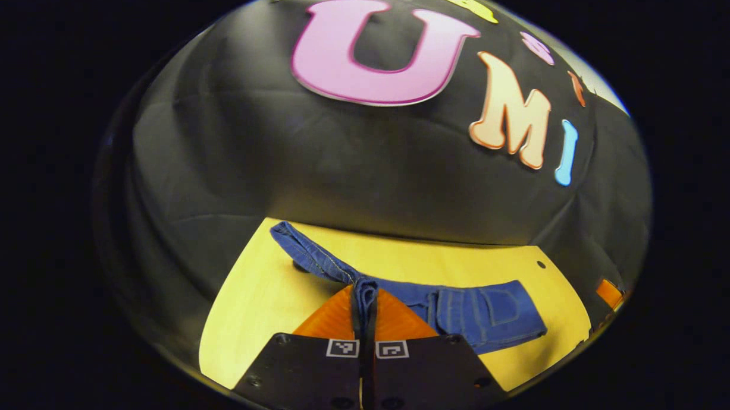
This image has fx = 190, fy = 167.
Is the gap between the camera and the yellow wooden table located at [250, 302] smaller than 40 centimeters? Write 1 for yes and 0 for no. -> 1
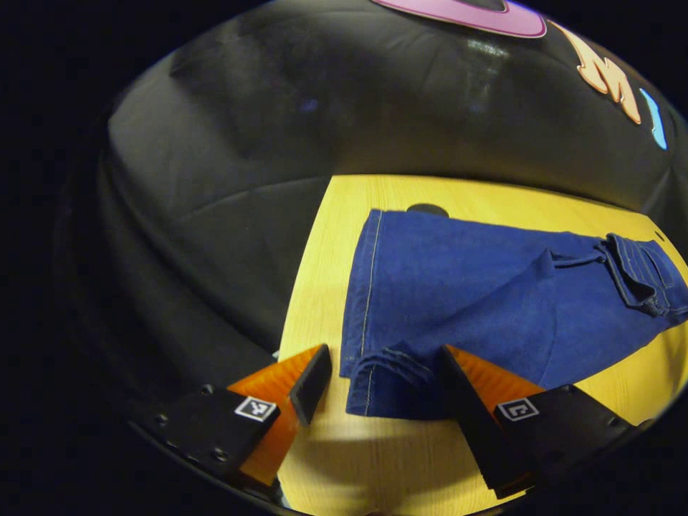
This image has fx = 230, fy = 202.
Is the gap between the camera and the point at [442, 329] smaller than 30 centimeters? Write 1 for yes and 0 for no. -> 1
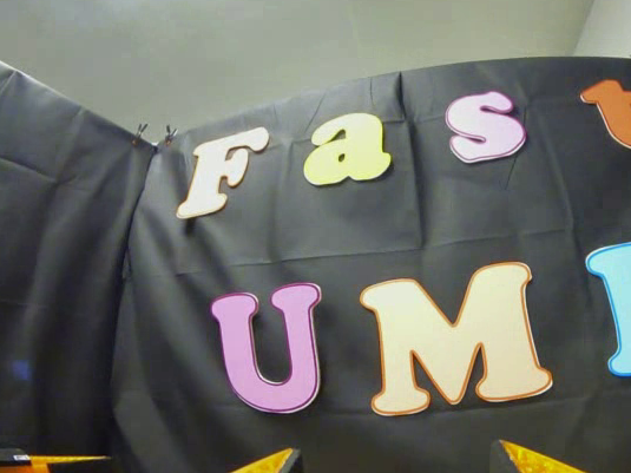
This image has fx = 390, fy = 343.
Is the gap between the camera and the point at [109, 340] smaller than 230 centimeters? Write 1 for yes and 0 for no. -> 1
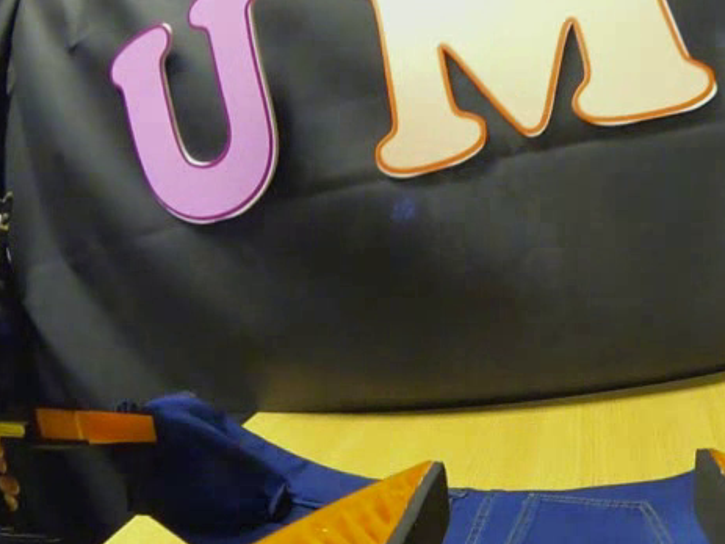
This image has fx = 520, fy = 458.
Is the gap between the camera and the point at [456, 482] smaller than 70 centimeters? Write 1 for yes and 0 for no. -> 1
